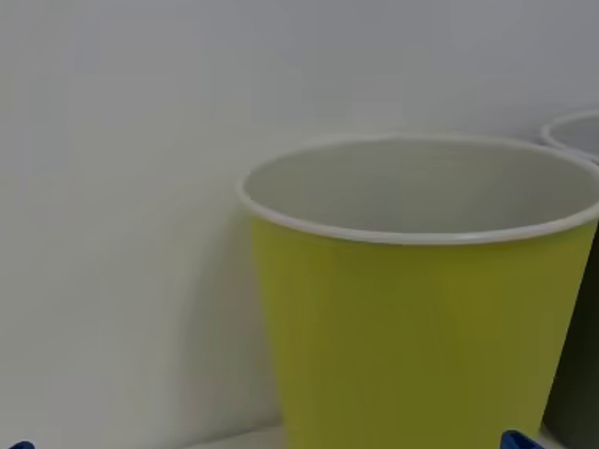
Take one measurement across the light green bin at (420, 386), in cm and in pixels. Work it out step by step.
Actual size ≈ 17.7 cm
Edges: (261, 288), (551, 385)
Size in the image = √((551 - 261)² + (385 - 288)²) = 306 px
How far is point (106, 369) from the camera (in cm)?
45.7
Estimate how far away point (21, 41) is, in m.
0.36
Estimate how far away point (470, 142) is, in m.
0.44
